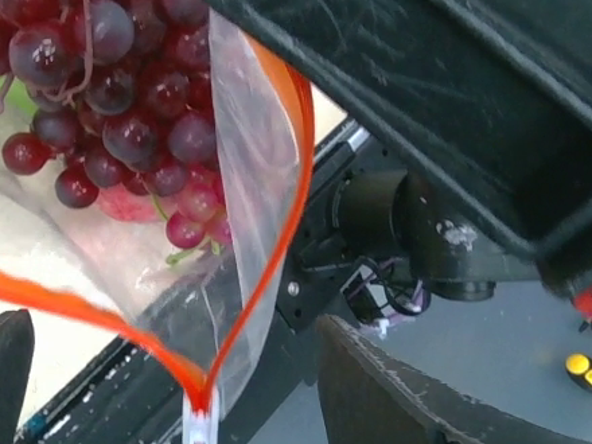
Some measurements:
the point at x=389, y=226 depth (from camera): 15.4 inches
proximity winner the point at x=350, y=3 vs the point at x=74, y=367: the point at x=350, y=3
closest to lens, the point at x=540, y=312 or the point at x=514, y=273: the point at x=514, y=273
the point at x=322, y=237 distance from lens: 17.1 inches
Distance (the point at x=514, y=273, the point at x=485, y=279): 0.6 inches
